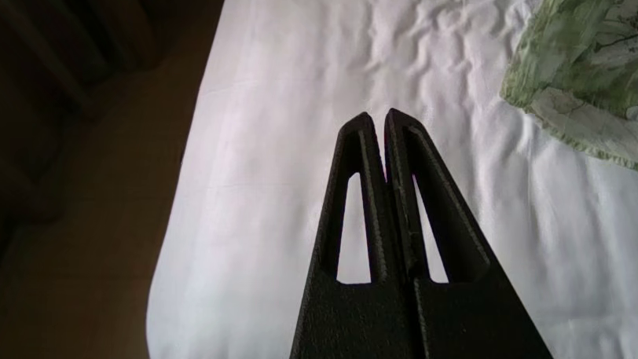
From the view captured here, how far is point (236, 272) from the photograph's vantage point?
21.21 inches

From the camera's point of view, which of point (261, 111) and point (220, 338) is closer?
point (220, 338)

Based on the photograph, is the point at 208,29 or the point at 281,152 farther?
the point at 208,29

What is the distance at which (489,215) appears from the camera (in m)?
0.546

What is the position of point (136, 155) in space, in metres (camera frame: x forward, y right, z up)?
(1.449, -0.520, 0.069)

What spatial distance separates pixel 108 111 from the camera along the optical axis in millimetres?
1563

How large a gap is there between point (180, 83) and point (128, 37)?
7.89 inches

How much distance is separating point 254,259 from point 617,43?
0.428 meters

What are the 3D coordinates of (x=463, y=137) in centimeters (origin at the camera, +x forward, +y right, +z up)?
(60.1, 17.5, 5.1)

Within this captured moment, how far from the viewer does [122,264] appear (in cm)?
128.6

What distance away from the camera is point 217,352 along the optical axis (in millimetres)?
522

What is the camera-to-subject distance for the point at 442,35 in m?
0.690

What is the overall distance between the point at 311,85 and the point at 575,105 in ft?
1.062

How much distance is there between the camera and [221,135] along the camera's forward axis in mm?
628

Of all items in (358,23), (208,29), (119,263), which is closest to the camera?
(358,23)

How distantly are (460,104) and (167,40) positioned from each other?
48.60 inches

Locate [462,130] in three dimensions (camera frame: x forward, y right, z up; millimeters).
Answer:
(607, 175, 60)

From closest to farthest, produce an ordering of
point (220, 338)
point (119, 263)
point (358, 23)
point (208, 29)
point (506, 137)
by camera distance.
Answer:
point (220, 338), point (506, 137), point (358, 23), point (119, 263), point (208, 29)

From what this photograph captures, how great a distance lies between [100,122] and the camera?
154.9 cm

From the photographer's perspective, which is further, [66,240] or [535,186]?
[66,240]

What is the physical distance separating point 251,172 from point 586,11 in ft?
1.264

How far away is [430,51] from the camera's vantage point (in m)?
0.677

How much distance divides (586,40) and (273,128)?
36.0 centimetres
